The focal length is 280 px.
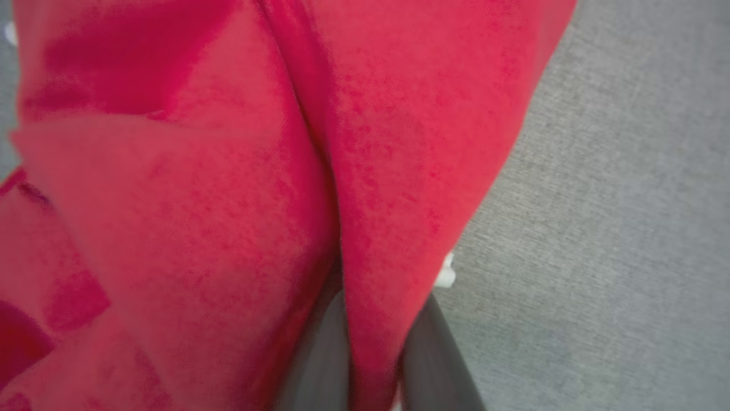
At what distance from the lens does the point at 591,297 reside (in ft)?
0.354

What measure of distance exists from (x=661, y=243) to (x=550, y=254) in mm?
48

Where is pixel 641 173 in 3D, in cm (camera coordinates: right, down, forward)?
(10.7, -1.2, 10.4)

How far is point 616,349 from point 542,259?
0.172ft

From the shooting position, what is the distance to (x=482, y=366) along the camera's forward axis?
110mm

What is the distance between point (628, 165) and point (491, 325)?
81 millimetres

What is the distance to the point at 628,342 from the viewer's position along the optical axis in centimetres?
11.0

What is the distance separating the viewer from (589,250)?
10.6cm

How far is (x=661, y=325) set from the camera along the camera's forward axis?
0.110 meters

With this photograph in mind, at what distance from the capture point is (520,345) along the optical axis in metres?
0.109

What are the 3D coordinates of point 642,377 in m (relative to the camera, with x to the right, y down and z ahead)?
(0.118, 0.074, 0.112)

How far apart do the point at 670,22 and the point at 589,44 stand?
39 millimetres

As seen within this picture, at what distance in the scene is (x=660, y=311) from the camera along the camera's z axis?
0.358ft

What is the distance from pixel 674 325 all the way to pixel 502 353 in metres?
0.075

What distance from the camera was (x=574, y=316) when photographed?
0.109 meters

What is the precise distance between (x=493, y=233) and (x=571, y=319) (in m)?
0.049

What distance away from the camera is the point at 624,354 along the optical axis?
11.1 centimetres

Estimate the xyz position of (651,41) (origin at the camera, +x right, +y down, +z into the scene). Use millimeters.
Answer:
(112, -63, 102)
